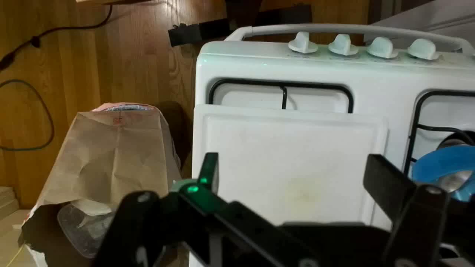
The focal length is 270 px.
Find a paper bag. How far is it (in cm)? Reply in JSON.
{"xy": [116, 161], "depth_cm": 69.8}
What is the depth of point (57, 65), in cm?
133.7
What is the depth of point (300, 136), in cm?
40.0
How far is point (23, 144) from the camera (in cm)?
143.5
